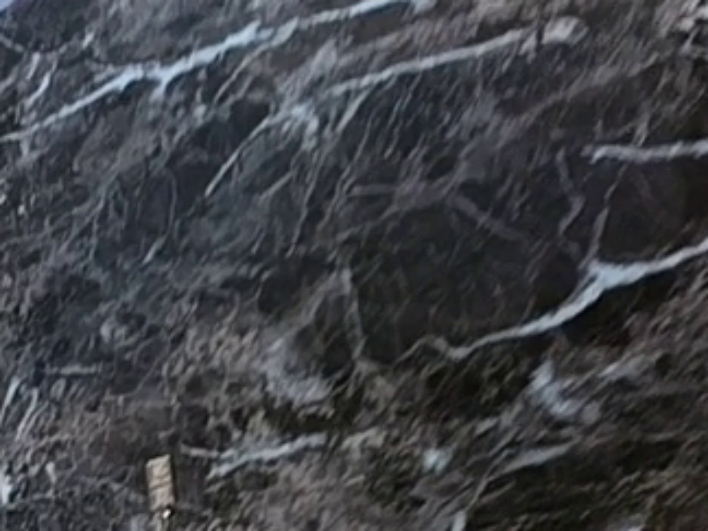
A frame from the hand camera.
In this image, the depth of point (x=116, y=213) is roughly 331 mm.
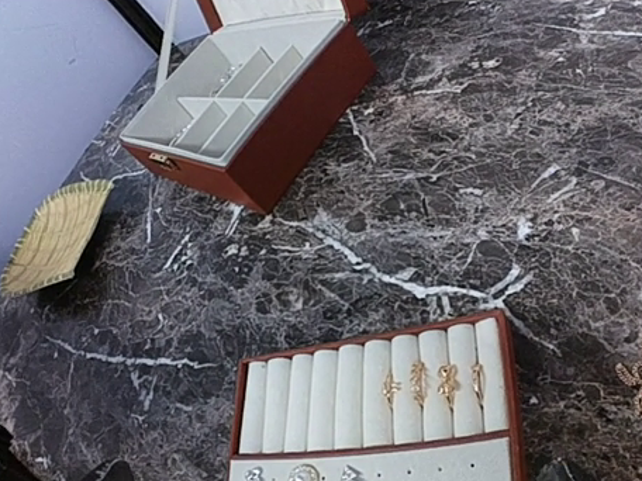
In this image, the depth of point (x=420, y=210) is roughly 306 mm.
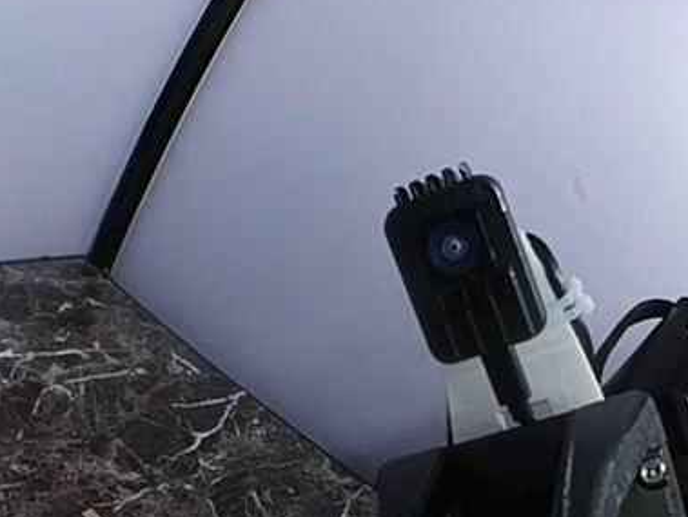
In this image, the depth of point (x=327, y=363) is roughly 750 mm.
